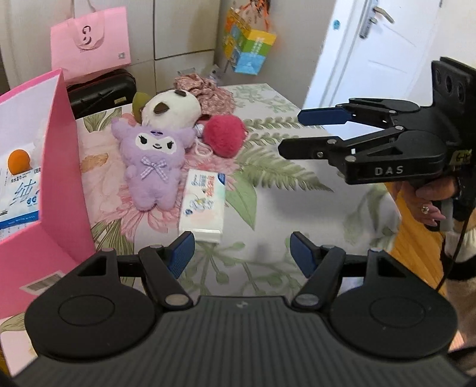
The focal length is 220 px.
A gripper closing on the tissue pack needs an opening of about 42 mm.
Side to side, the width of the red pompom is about 58 mm.
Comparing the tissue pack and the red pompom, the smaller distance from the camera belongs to the tissue pack.
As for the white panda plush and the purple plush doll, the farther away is the white panda plush.
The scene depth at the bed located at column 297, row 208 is 256 mm.
